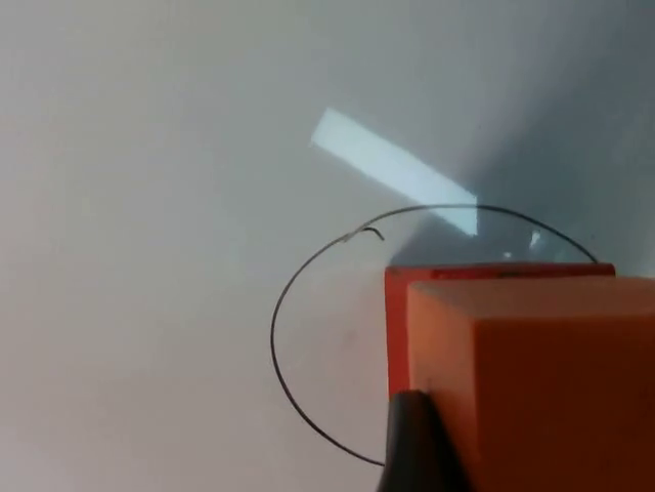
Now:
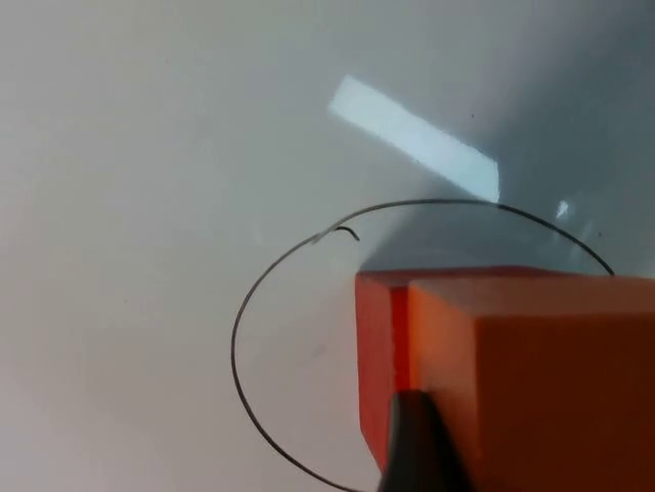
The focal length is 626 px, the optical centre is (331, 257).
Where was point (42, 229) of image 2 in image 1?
[102, 231]
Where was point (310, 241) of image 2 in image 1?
[341, 240]
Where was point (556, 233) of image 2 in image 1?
[555, 235]
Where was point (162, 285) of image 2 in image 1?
[210, 281]
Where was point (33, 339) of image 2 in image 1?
[92, 332]
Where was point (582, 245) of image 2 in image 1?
[578, 245]
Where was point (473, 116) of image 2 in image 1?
[481, 132]
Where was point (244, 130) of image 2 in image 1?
[282, 144]
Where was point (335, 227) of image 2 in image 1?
[362, 227]
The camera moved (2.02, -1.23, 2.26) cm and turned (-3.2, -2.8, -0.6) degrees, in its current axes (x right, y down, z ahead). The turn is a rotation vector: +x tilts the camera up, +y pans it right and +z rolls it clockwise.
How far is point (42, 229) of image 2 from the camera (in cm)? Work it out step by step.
Match in image 1: (102, 231)
Lens distortion: small
Corrected for the turn = (102, 231) rotated by (3.2, 2.8, 0.6) degrees = (136, 194)
Disparity in x = 136 - 42 = 94 px
Pixels from centre = 136 - 331 = -195 px
Depth = (focal length · move right - pixels from centre · move ahead) / disparity = (626 · 2.02 - (-195) · 2.26) / 94 = (1264.52 - (-440.7)) / 94 = 1705.22 / 94 = 18.1 cm
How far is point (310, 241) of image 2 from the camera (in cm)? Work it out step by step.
Match in image 1: (341, 240)
Lens distortion: small
Corrected for the turn = (341, 240) rotated by (3.2, 2.8, 0.6) degrees = (372, 205)
Disparity in x = 372 - 310 = 62 px
Pixels from centre = 372 - 331 = 41 px
Depth = (focal length · move right - pixels from centre · move ahead) / disparity = (626 · 2.02 - 41 · 2.26) / 62 = (1264.52 - 92.66) / 62 = 1171.86 / 62 = 18.9 cm
